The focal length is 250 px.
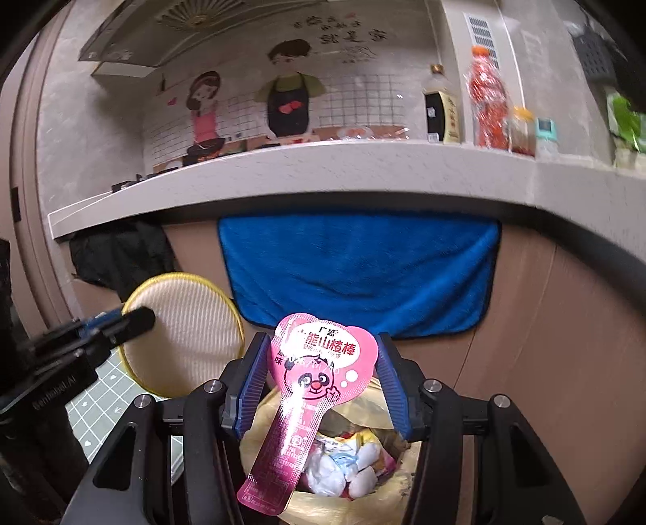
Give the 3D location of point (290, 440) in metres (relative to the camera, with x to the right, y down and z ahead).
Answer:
(-0.013, 0.067, 0.084)

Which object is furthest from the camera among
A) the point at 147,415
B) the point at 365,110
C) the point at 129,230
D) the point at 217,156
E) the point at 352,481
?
the point at 217,156

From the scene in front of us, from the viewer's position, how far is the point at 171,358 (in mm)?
156

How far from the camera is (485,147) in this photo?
372 millimetres

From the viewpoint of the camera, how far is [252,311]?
360 millimetres

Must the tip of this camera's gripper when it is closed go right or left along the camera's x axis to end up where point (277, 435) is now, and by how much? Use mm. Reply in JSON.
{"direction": "left", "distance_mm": 19}

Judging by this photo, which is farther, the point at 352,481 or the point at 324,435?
the point at 324,435

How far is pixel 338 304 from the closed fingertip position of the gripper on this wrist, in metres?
0.19

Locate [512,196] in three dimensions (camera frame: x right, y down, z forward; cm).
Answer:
(20.2, -8.2, 19.7)

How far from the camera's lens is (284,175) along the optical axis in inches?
9.96

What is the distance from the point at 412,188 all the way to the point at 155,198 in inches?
14.11

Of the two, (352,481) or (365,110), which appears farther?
(365,110)

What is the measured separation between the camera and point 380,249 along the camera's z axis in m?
0.27

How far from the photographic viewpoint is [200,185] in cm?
28.2

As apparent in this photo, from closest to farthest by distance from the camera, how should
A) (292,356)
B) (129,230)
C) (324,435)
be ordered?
1. (292,356)
2. (324,435)
3. (129,230)

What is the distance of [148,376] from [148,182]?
1.001ft

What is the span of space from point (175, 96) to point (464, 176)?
123.8 centimetres

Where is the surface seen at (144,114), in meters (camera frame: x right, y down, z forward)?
(-0.930, -0.834, 0.846)

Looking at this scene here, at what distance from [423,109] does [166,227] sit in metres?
0.80

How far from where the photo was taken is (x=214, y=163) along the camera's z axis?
0.26m

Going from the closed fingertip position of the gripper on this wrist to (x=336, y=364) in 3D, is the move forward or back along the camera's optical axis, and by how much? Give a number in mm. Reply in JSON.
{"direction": "back", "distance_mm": 21}

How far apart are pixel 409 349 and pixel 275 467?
0.966 feet

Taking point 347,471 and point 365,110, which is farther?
point 365,110

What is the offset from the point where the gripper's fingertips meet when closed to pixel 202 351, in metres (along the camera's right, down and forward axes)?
(-0.096, 0.025, 0.045)

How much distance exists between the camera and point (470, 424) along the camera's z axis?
0.06 meters

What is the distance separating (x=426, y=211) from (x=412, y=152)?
6.9 cm

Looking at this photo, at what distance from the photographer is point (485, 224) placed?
0.763 feet
